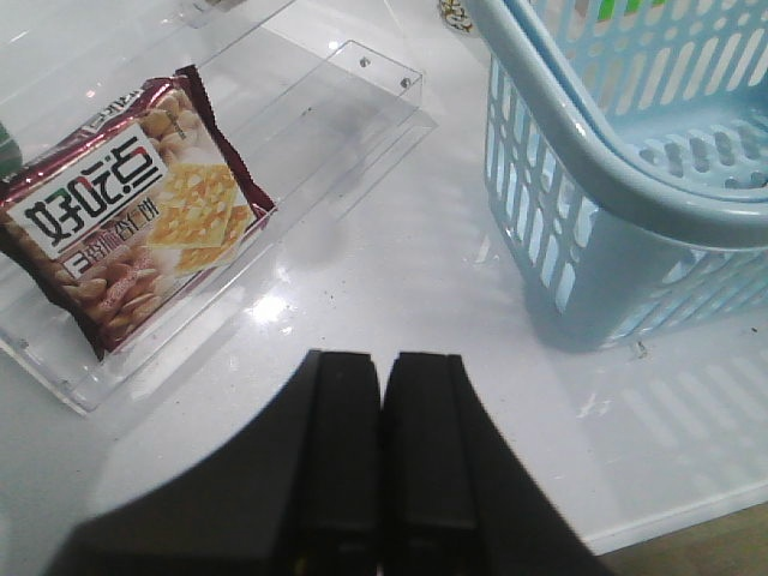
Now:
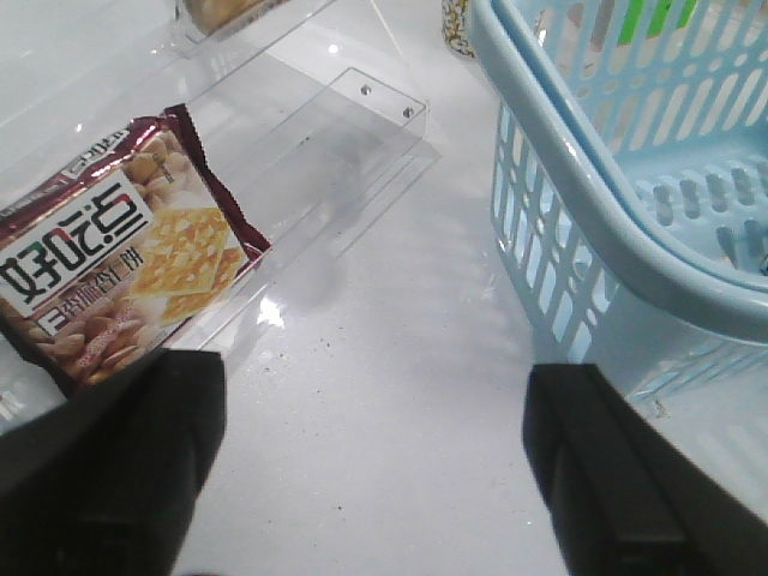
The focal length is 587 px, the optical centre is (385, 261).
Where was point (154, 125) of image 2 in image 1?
[167, 83]
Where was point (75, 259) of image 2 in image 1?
[96, 207]
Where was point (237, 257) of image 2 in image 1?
[244, 215]
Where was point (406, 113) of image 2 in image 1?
[403, 83]
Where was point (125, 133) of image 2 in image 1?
[140, 92]
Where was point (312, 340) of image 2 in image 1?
[316, 293]
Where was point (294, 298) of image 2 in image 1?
[299, 255]
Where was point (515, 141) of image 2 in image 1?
[504, 95]
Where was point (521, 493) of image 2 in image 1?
[513, 426]
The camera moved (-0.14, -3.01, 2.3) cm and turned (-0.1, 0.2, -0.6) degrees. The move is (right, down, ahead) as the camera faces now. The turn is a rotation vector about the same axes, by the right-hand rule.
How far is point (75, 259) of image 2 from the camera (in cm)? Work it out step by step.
Match in image 1: (96, 207)
Lens distortion: small
Corrected for the turn = (96, 207) rotated by (0.1, -0.2, 0.6) degrees = (94, 203)
Disparity in y = 203 - 259 = -56 px
Pixels from centre = 203 - 261 = -58 px
Depth = (focal length · move down - pixels from centre · move ahead) / disparity = (587 · (-3.01) - (-58) · 2.3) / (-56) = (-1766.87 - (-133.4)) / (-56) = -1633.47 / (-56) = 29.2 cm
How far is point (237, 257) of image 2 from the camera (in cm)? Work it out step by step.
Match in image 1: (244, 215)
Lens distortion: small
Corrected for the turn = (244, 215) rotated by (0.1, -0.2, 0.6) degrees = (242, 212)
Disparity in y = 212 - 257 = -45 px
Pixels from centre = 212 - 261 = -49 px
Depth = (focal length · move down - pixels from centre · move ahead) / disparity = (587 · (-3.01) - (-49) · 2.3) / (-45) = (-1766.87 - (-112.7)) / (-45) = -1654.17 / (-45) = 36.8 cm
